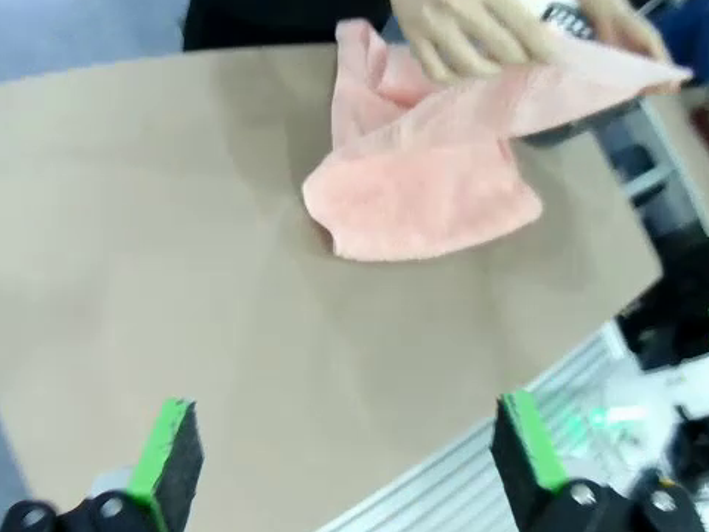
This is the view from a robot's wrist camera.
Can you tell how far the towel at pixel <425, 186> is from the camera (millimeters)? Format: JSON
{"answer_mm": 777}
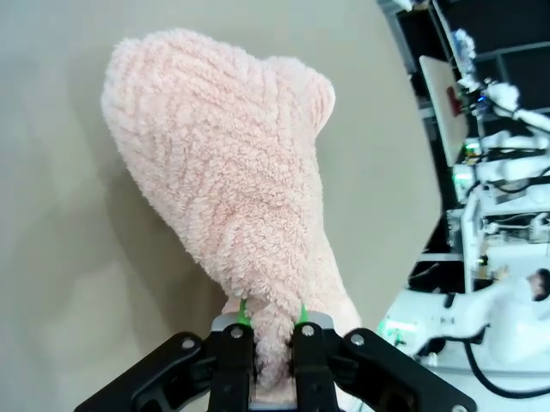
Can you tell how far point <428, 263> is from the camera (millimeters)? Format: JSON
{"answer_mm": 2094}
